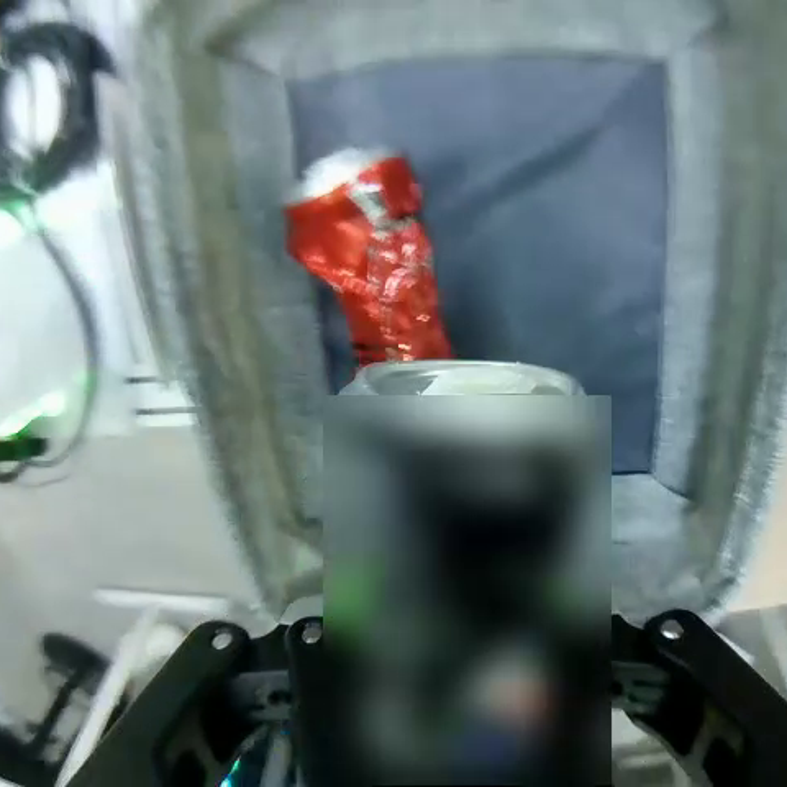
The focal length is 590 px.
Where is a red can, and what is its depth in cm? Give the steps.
Position in the image: (356, 230)
Edges: (308, 270), (432, 247)
Apparent span = √((432 − 308)² + (270 − 247)²) = 126 px
Physical span ≈ 4.4 cm
Distance from the camera = focal length × physical span ÷ apparent span = 590 × 4.4 ÷ 126 = 20.6 cm
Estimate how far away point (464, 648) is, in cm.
9.0
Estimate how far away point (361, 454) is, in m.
0.100
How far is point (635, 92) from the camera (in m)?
0.213
